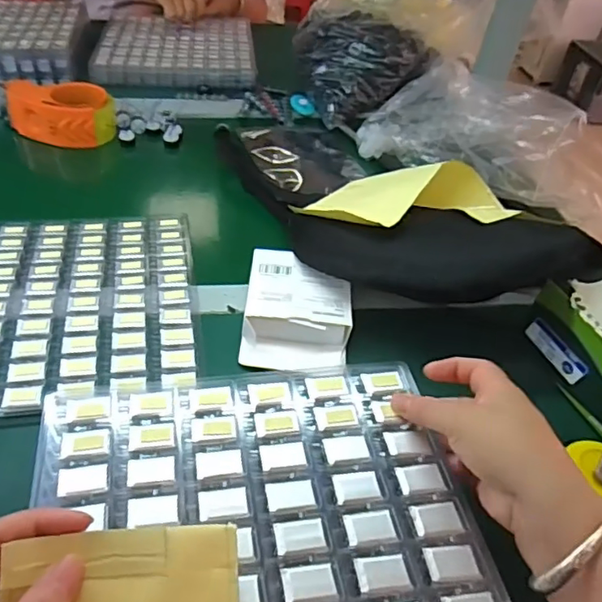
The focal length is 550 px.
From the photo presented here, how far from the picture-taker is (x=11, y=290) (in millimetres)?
516

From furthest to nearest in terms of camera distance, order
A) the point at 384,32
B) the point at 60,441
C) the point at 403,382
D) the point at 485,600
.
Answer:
the point at 384,32 > the point at 403,382 > the point at 60,441 > the point at 485,600

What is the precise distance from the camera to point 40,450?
1.132 feet

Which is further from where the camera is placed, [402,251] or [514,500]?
[402,251]

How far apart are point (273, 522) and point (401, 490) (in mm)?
86

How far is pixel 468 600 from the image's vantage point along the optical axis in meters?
0.32

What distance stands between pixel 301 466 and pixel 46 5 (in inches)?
39.45

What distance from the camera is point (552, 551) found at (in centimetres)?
30.1

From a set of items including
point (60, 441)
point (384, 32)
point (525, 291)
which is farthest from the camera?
point (384, 32)

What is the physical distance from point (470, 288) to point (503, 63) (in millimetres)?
472

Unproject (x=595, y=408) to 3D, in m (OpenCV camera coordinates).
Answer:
(0.247, 0.091, 0.489)

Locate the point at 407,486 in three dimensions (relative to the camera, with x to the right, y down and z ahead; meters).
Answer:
(0.067, 0.119, 0.361)

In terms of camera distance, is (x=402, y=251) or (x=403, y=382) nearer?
(x=403, y=382)

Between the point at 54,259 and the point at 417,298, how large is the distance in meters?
0.38

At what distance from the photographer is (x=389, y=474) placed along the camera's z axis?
366mm

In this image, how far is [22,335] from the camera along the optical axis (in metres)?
0.48

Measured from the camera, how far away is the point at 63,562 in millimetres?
246

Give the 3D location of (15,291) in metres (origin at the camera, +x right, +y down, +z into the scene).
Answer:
(-0.280, -0.009, 0.517)

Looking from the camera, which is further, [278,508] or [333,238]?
[333,238]

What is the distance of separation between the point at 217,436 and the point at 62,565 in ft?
0.46

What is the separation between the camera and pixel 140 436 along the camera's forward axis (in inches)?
14.27

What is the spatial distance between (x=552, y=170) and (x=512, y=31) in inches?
23.80

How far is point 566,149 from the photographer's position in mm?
1327
